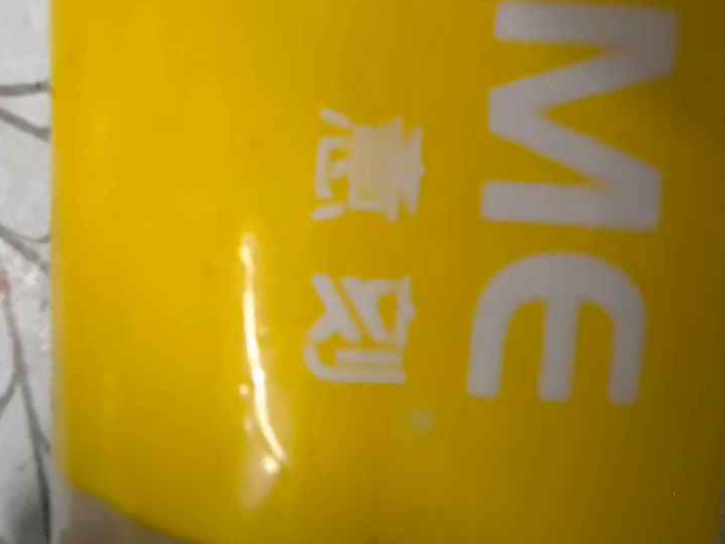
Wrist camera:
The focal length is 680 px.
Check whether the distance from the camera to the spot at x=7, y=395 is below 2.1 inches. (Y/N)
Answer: N.
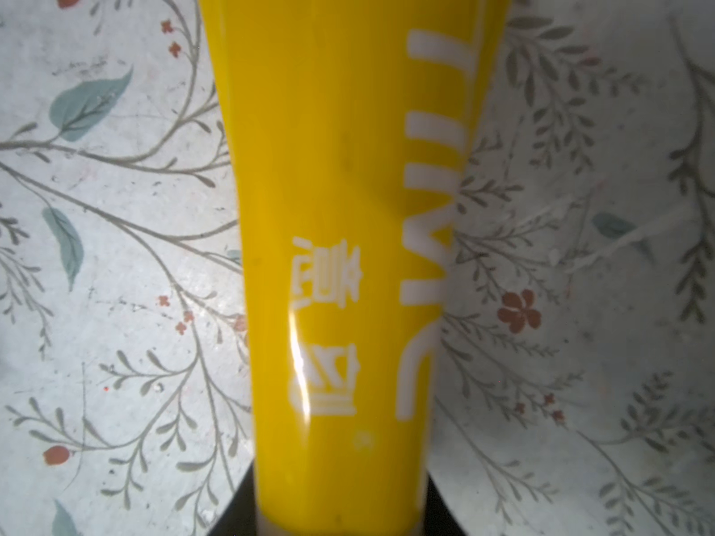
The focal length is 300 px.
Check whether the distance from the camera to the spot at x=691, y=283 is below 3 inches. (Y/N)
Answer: N.
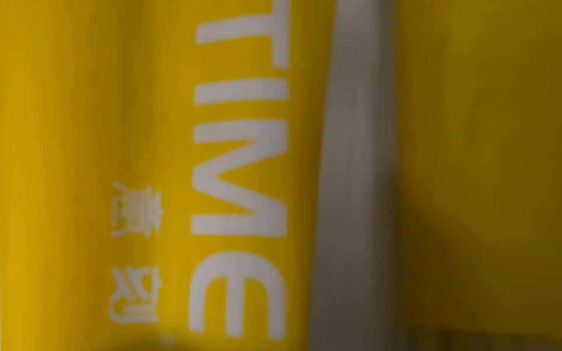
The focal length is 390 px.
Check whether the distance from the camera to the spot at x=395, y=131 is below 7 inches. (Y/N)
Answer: Y.
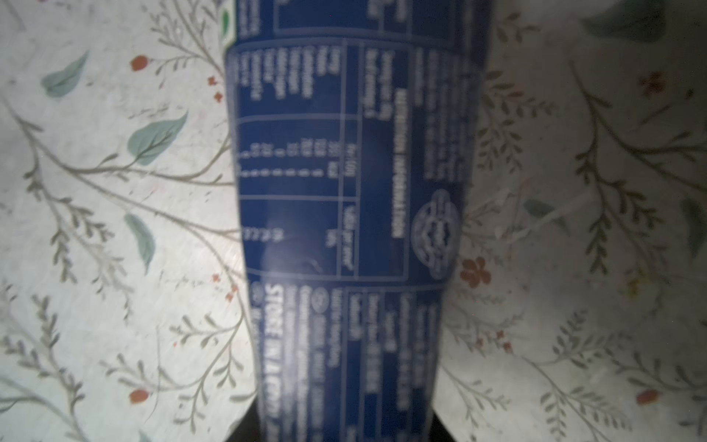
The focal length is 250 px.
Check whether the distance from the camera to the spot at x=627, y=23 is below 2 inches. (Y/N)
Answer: N.
